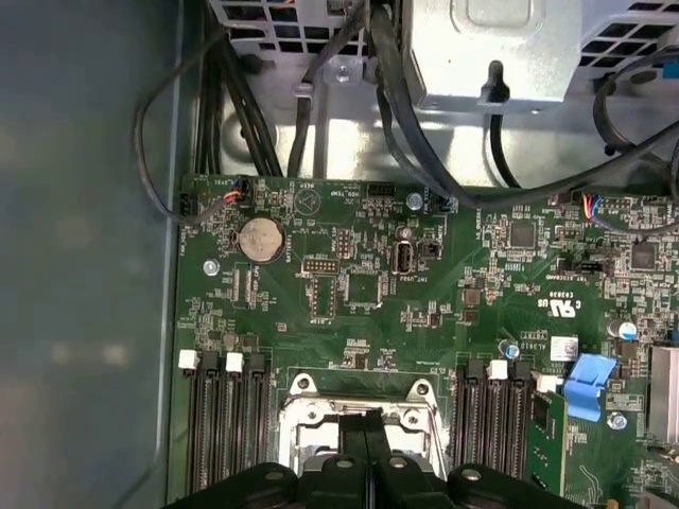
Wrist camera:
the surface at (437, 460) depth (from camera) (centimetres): 19.3
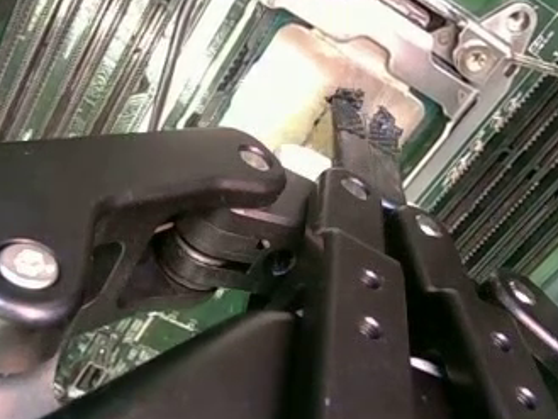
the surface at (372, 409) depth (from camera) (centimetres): 7.0
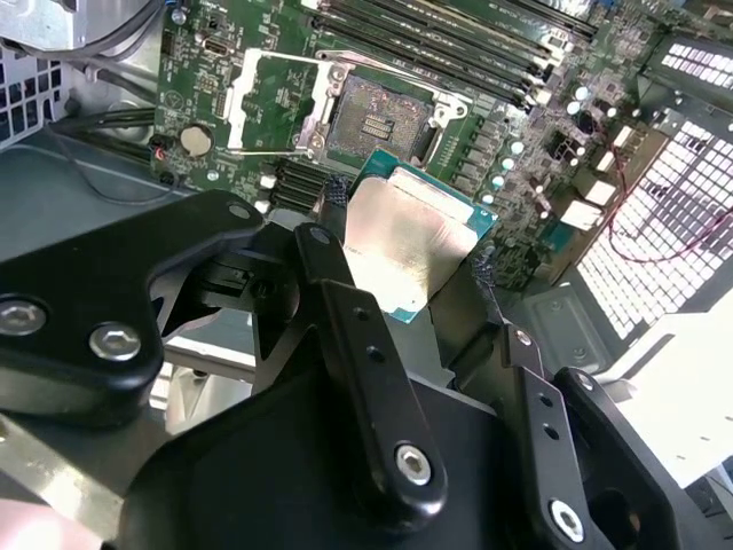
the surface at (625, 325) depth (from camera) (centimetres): 26.2
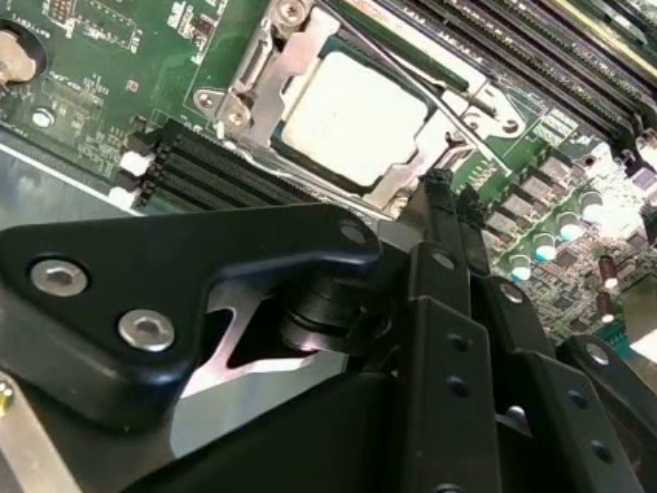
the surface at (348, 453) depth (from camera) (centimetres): 7.3
